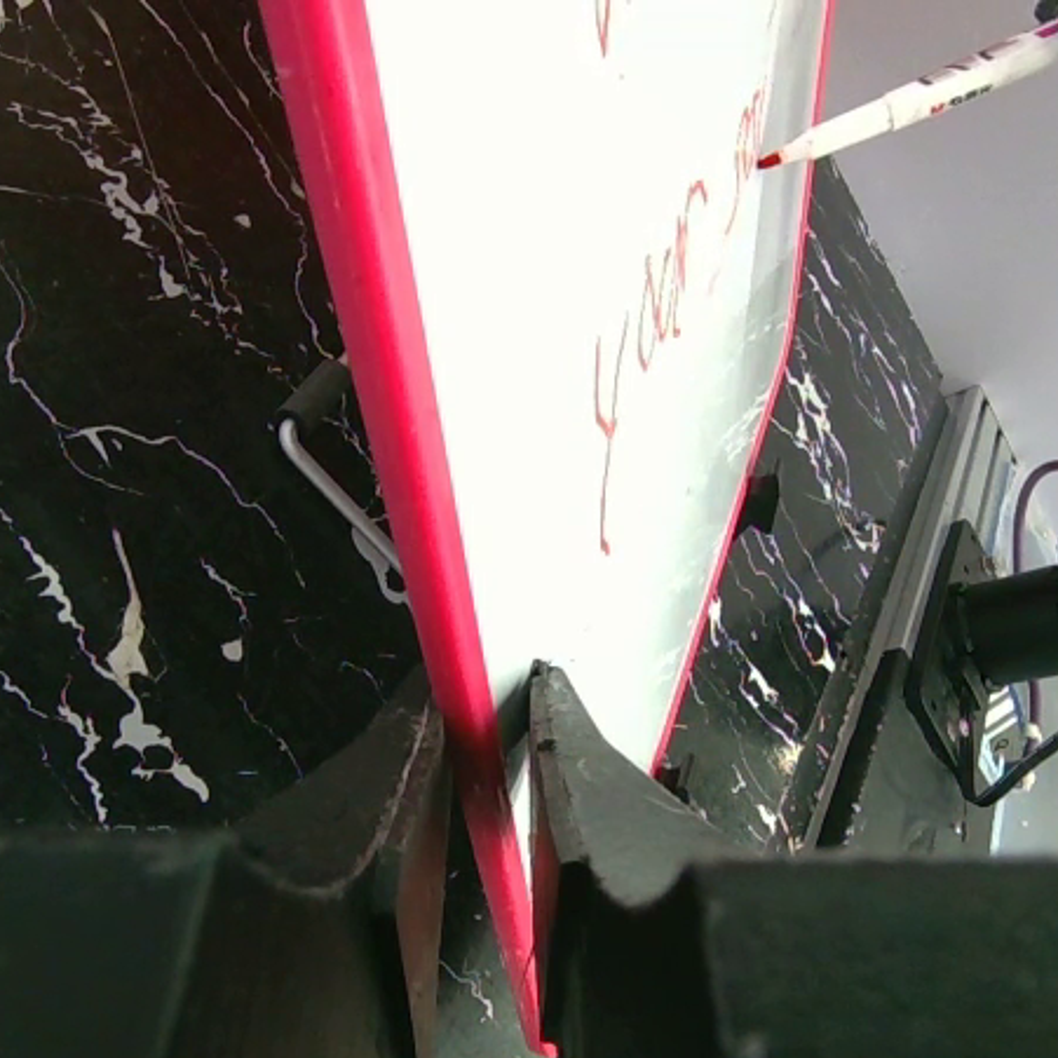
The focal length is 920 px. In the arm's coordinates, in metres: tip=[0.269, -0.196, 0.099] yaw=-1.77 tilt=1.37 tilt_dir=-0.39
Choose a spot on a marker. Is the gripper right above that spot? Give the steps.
Marker: at (1021, 57)
Going straight down, the gripper lands at: (218, 775)
Gap right in the picture ≈ 0.103 m
Gap up in the picture ≈ 0.169 m
Picture right, in the arm's axes = (cos(yaw), sin(yaw)) = (cos(-1.77), sin(-1.77)) = (-0.198, -0.980)
Picture up, in the arm's axes = (-sin(yaw), cos(yaw)) = (0.980, -0.198)
Move = gap right · picture right + gap up · picture up = 0.103 · (-0.198, -0.980) + 0.169 · (0.980, -0.198) = (0.145, -0.134) m
Goal = tip + move = (0.269, -0.196) + (0.145, -0.134) = (0.414, -0.330) m
Distance to move = √(0.145² + (-0.134)²) = 0.197 m
Lined up (within 0.02 m)? 0.197 ≥ 0.02, so no
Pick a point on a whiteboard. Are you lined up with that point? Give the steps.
Whiteboard: at (564, 247)
Going straight down, the gripper lands at: (218, 775)
Gap right in the picture ≈ -0.027 m (as if seen from straight overhead; perspective puts the point's pixel right of the landing spot)
Gap up in the picture ≈ 0.046 m
Picture right, in the arm's axes = (cos(yaw), sin(yaw)) = (cos(-1.77), sin(-1.77)) = (-0.198, -0.980)
Picture up, in the arm's axes = (-sin(yaw), cos(yaw)) = (0.980, -0.198)
Move = gap right · picture right + gap up · picture up = -0.027 · (-0.198, -0.980) + 0.046 · (0.980, -0.198) = (0.050, 0.017) m
Goal = tip + move = (0.269, -0.196) + (0.050, 0.017) = (0.319, -0.179) m
Distance to move = √(0.050² + 0.017²) = 0.053 m
Lined up (within 0.02 m)? 0.053 ≥ 0.02, so no
